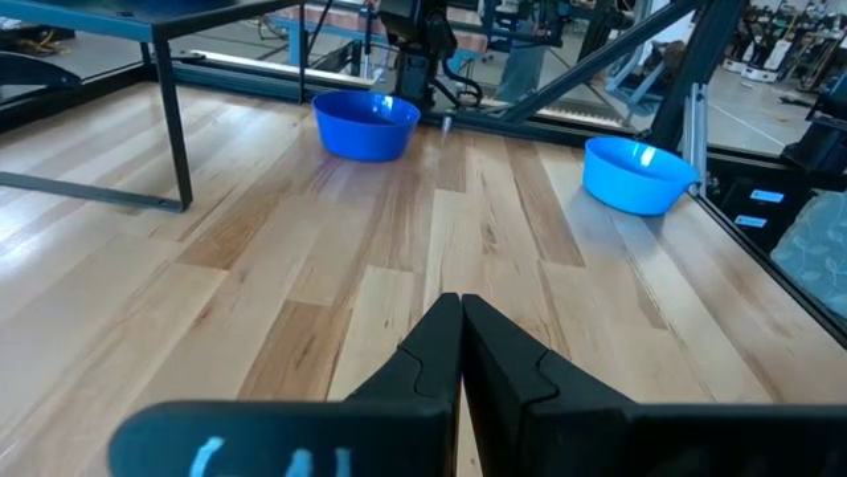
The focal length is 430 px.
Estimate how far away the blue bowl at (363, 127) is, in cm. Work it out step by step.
Physical size ≈ 10.3 cm
Edges: (318, 126), (414, 126)
Size in pixels = 414 - 318 = 96 px
Depth = focal length · physical size / size in pixels = 430 · 10.3 / 96 = 46.1 cm
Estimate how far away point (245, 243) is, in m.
0.32
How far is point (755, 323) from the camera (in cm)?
32.6
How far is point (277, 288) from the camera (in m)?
0.28
